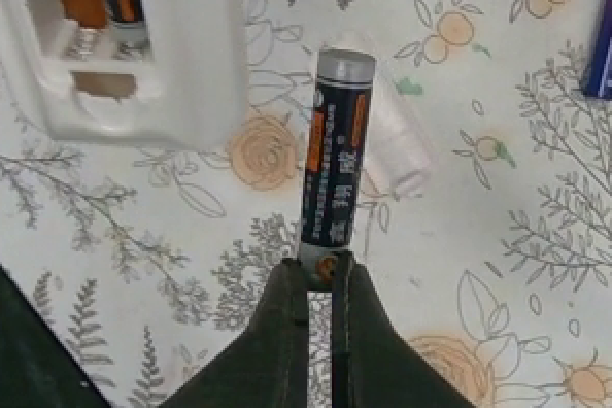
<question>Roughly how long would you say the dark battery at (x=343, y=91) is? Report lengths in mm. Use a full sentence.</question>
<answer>Based on the photo, the length of the dark battery at (x=343, y=91) is estimated at 40 millimetres.</answer>
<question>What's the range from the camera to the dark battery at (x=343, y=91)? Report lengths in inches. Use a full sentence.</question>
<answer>In this image, the depth of the dark battery at (x=343, y=91) is roughly 5.2 inches.</answer>
